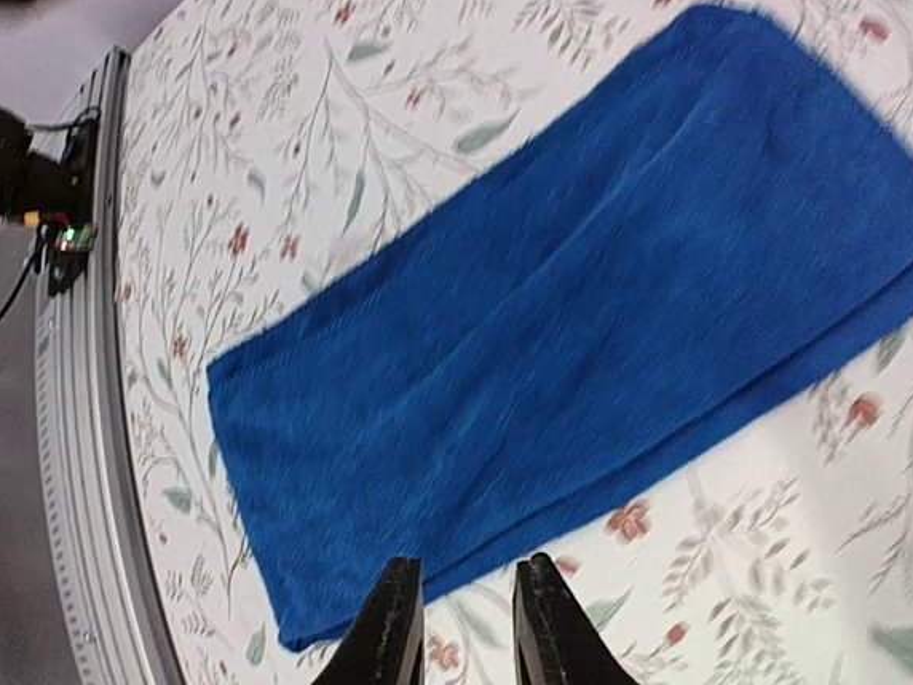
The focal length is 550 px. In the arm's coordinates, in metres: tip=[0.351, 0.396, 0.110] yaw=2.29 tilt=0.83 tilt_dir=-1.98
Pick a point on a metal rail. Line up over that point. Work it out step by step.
Metal rail: pixel (83, 396)
Going straight down, the gripper lands at: (587, 514)
Offset right in the picture ≈ -0.379 m
Offset up in the picture ≈ 0.056 m
Picture right, in the arm's axes = (cos(yaw), sin(yaw)) = (cos(2.29), sin(2.29)) = (-0.659, 0.752)
Picture up, in the arm's axes = (-sin(yaw), cos(yaw)) = (-0.752, -0.659)
Move = offset right · picture right + offset up · picture up = -0.379 · (-0.659, 0.752) + 0.056 · (-0.752, -0.659) = (0.208, -0.322) m
Target = tip + move = (0.351, 0.396) + (0.208, -0.322) = (0.559, 0.074) m
Distance to move = √(0.208² + (-0.322)²) = 0.383 m
Already lined up (within 0.02 m)? 0.383 ≥ 0.02, so no
